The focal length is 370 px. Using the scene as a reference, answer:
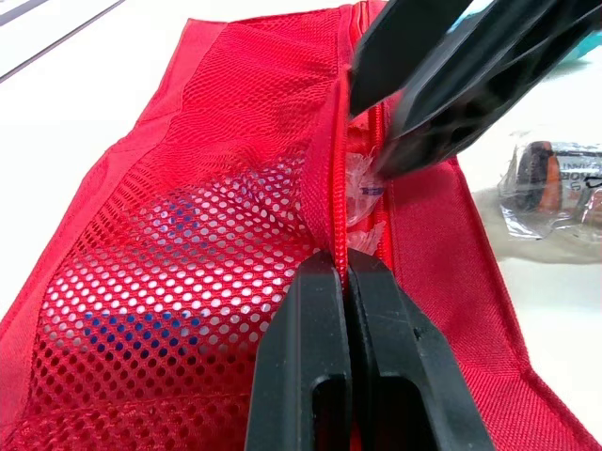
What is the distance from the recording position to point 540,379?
9.8cm

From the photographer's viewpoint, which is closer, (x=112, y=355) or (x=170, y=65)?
(x=112, y=355)

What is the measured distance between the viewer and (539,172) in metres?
0.151

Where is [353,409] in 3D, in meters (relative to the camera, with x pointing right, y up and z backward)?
(0.009, -0.032, -0.063)

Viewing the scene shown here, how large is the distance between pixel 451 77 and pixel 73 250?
0.139 metres

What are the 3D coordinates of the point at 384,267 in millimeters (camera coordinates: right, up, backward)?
(17, -9, -76)

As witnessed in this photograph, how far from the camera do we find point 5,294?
144 mm

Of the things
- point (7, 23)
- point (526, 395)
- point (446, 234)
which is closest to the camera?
point (526, 395)

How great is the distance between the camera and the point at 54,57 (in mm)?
375

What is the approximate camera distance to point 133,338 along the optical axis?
0.102 metres

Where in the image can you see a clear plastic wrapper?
(362,183)

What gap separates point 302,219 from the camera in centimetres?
11.5

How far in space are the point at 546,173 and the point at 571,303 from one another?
61mm

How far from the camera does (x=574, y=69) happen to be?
202mm

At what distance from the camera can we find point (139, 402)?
0.306 ft

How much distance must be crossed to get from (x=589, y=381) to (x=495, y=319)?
25 millimetres

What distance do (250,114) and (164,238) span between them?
7.9cm

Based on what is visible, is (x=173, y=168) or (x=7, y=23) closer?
(x=173, y=168)
